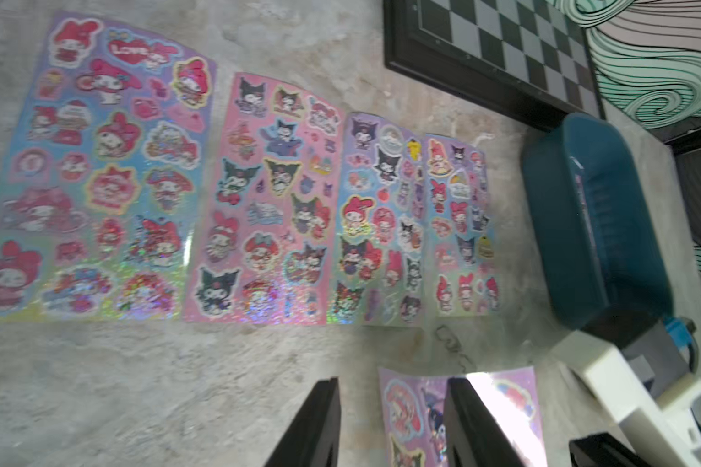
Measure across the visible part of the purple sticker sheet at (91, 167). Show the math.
Physical size ≈ 17.2 cm
Edge pixels: (67, 318), (115, 22)
Size in pixels = √((115 - 67)² + (318 - 22)²) = 300 px
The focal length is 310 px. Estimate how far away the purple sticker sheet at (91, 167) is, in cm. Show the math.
Distance from the camera = focal length · physical size / size in pixels = 310 · 17.2 / 300 = 17.8 cm
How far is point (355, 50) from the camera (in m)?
0.301
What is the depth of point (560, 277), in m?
0.348
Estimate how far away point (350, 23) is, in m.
0.305
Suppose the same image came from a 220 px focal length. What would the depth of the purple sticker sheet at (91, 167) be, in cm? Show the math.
Distance from the camera = focal length · physical size / size in pixels = 220 · 17.2 / 300 = 12.6 cm
